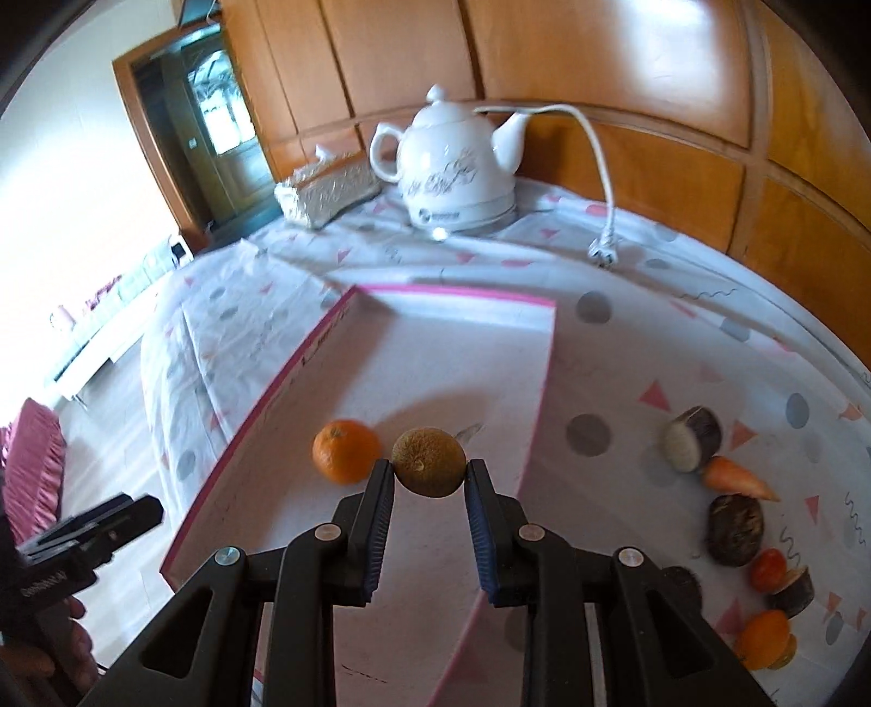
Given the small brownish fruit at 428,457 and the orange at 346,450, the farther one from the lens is the orange.
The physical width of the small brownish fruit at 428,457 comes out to 2.5 centimeters.
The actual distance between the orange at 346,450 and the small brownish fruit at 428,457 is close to 7.9 centimeters.
